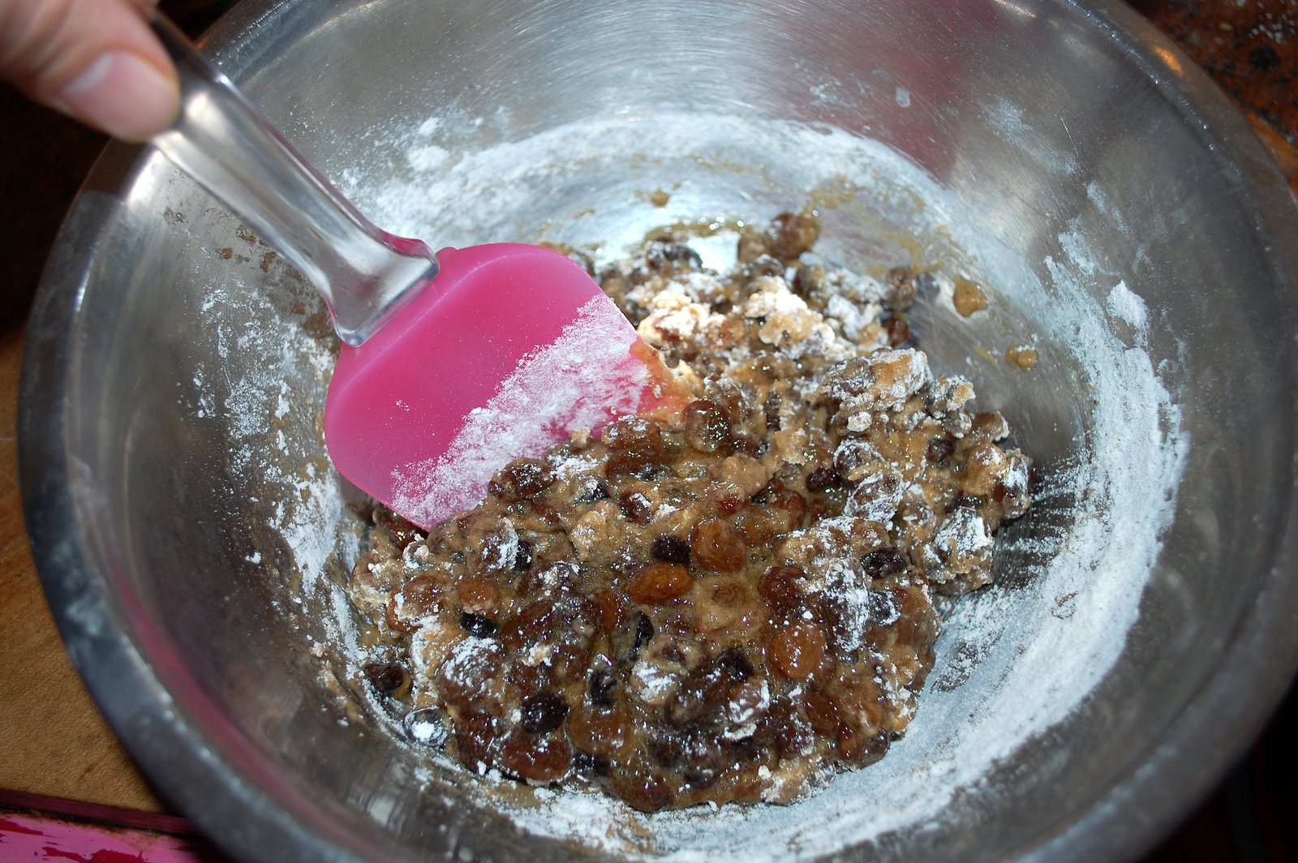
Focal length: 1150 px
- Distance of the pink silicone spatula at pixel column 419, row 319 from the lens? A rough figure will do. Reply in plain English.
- Maybe 254 millimetres.
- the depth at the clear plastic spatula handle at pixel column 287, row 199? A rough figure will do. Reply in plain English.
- It's about 225 millimetres away.
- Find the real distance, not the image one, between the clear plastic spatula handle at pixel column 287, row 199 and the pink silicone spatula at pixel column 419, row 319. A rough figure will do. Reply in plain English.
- ~41 millimetres
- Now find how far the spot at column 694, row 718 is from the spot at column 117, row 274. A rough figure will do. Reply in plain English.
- That's roughly 145 millimetres.
